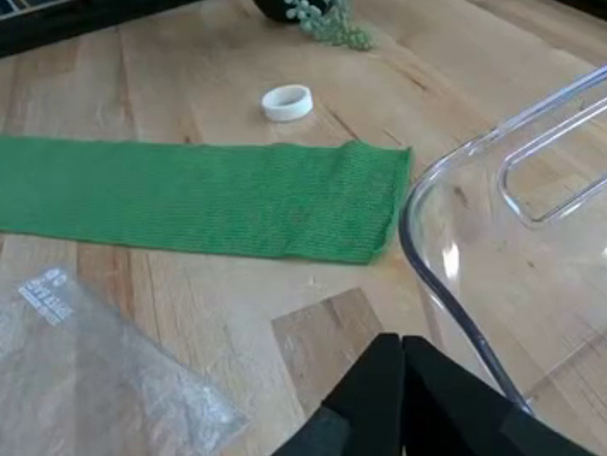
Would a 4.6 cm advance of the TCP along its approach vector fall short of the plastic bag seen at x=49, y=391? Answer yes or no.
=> Yes
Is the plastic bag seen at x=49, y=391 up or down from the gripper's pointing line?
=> Move the gripper down.
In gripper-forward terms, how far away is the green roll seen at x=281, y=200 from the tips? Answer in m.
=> The green roll seen at x=281, y=200 is 0.211 m ahead.
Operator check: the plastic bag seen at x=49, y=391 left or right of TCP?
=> Left for the plastic bag seen at x=49, y=391.
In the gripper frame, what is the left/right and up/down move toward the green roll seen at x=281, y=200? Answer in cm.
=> It's 5.0 cm left and 2.2 cm down in the gripper's frame.
